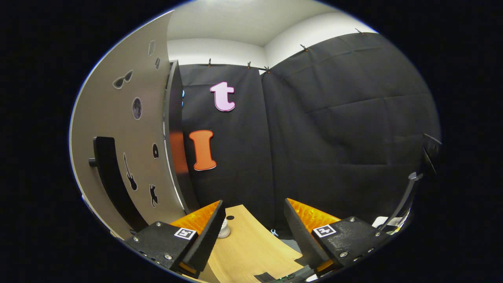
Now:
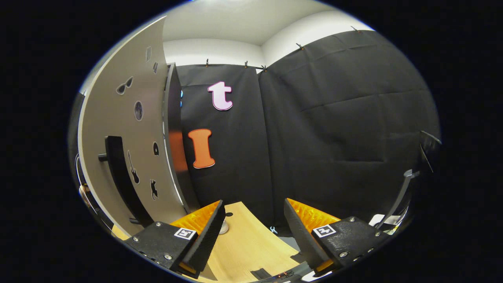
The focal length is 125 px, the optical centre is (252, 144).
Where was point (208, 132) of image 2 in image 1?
[210, 133]
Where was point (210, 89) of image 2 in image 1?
[212, 89]
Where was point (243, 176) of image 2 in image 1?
[245, 178]
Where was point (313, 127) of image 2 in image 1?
[317, 129]
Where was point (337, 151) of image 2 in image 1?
[341, 154]
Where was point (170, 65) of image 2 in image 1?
[173, 63]
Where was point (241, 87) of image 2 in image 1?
[244, 87]
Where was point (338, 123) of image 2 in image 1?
[343, 125]
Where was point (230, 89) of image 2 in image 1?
[233, 89]
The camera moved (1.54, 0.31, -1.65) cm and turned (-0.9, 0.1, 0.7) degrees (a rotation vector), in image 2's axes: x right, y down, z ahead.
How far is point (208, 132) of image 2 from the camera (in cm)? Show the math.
In image 1: (210, 133)
Lens distortion: small
Without the rotation = (210, 133) rotated by (0.9, -0.1, -0.7) degrees = (210, 132)
Shift in x = 210 − 208 = 2 px, too small to triangulate
Depth by eye ≈ 78.4 cm
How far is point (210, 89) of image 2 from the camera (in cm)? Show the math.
In image 1: (212, 89)
Lens distortion: too large to triangulate
Depth by eye ≈ 77.4 cm
